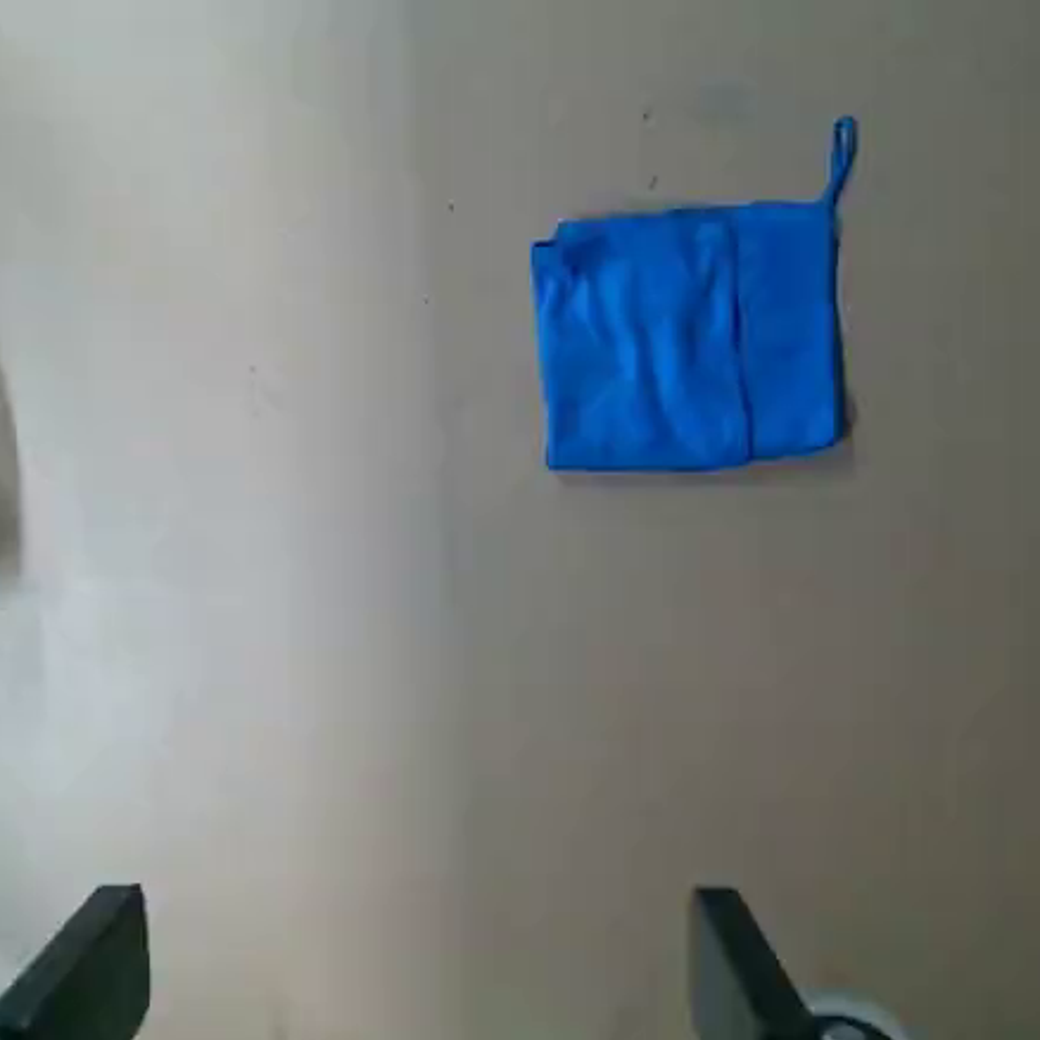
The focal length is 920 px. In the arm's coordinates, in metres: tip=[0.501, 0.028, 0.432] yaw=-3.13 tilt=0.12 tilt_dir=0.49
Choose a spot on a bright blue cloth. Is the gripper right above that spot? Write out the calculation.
Bright blue cloth: at (687, 321)
Going straight down, the gripper lands at: (537, 545)
Gap right in the picture ≈ 0.087 m
Gap up in the picture ≈ 0.132 m
Picture right, in the arm's axes = (cos(yaw), sin(yaw)) = (cos(-3.13), sin(-3.13)) = (-1.000, -0.012)
Picture up, in the arm's axes = (-sin(yaw), cos(yaw)) = (0.012, -1.000)
Move = gap right × picture right + gap up × picture up = 0.087 × (-1.000, -0.012) + 0.132 × (0.012, -1.000) = (-0.085, -0.133) m
Target = tip + move = (0.501, 0.028) + (-0.085, -0.133) = (0.416, -0.105) m
Distance to move = √((-0.085)² + (-0.133)²) = 0.158 m
Lined up (within 0.02 m)? 0.158 ≥ 0.02, so no
